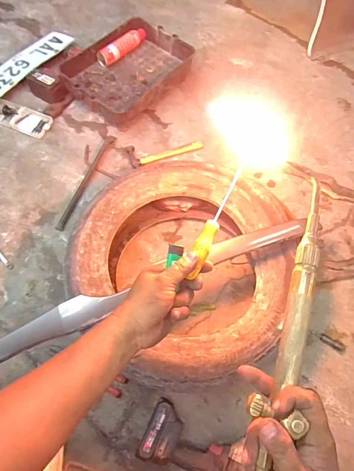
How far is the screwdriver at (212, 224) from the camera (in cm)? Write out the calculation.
Edges: (240, 163), (193, 279)
Real size across the view: about 18.6 cm
Size in pixels = sqrt((240 - 193)^2 + (279 - 163)^2) = 125 px
Focal length: about 330 px
Distance = focal length * real size / size in pixels = 330 * 18.6 / 125 = 49.1 cm
